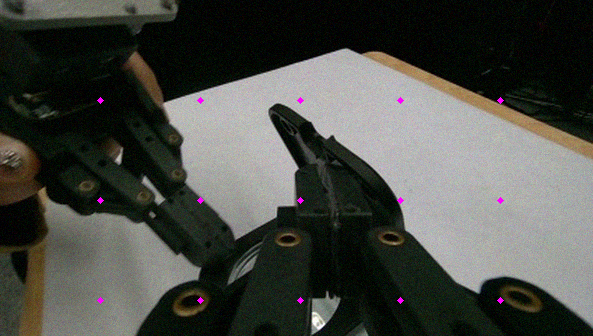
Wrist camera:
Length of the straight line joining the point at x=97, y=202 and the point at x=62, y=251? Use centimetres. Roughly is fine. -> 18
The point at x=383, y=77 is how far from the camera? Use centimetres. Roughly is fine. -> 47
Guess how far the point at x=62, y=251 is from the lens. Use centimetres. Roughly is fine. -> 26
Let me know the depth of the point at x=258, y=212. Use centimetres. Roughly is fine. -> 29
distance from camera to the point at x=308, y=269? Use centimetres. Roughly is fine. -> 6
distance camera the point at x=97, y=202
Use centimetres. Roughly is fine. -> 14
